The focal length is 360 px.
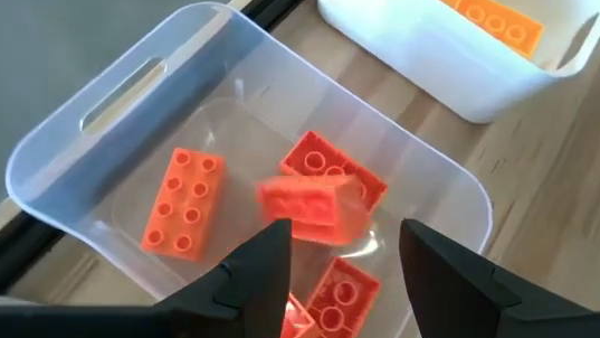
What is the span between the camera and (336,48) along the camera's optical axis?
11.64 inches

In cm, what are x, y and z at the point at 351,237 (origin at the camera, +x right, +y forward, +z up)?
(2.9, 20.1, -3.8)

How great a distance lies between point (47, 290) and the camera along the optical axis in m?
0.22

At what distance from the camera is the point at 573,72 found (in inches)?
7.82

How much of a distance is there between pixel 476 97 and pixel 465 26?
62 millimetres

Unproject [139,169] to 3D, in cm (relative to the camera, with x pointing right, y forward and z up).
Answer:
(-10.8, 24.8, 0.0)

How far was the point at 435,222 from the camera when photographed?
9.88 inches

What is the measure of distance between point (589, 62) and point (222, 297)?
0.39 metres

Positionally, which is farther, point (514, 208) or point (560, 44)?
point (560, 44)

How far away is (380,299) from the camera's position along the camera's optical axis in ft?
0.76

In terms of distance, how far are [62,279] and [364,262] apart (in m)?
0.19

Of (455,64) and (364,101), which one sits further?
(364,101)

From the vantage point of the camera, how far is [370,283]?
0.680 ft

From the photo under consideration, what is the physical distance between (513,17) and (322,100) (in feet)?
0.58

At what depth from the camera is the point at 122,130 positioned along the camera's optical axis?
0.695 ft

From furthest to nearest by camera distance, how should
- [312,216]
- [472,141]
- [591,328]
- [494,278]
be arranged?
[472,141] > [312,216] > [494,278] > [591,328]

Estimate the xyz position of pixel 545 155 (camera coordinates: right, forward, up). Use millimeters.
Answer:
(196, 276, 11)

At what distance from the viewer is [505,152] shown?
27.4 centimetres

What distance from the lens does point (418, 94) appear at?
286mm

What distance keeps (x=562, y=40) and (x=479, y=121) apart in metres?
0.10

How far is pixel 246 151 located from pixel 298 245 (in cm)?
7.6

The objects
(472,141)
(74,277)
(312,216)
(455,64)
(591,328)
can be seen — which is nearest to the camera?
(591,328)
